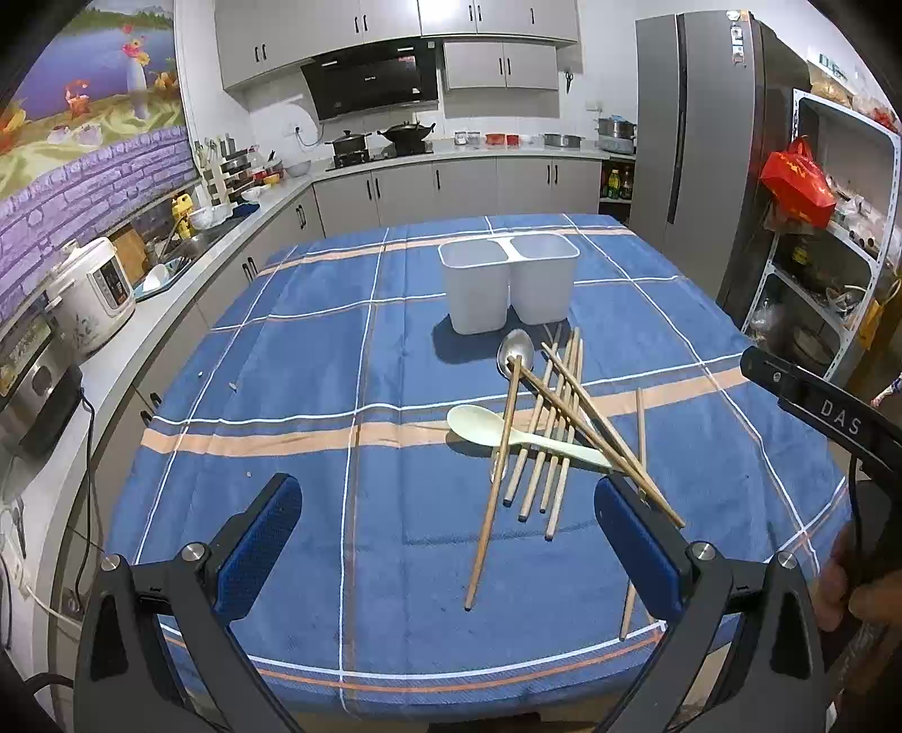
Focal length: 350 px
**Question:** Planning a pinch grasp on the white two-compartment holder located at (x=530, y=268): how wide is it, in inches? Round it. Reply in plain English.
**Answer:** About 4 in, judging by the image.

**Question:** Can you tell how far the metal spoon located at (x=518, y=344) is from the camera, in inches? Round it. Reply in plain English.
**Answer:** The metal spoon located at (x=518, y=344) sits about 14 in away.

